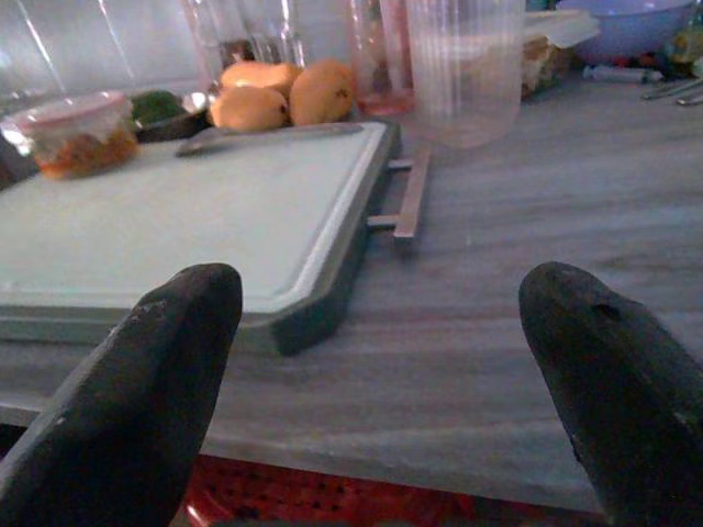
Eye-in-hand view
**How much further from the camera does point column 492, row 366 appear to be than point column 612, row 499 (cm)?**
10.2 cm

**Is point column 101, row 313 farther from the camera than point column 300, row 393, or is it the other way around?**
point column 101, row 313

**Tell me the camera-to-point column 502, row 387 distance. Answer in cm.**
16.2 cm

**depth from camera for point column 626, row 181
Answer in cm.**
26.8 cm

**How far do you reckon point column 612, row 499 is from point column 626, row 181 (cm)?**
25.0 cm

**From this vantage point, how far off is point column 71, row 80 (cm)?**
85.1 cm

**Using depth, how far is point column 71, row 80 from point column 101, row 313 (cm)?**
86.2 cm

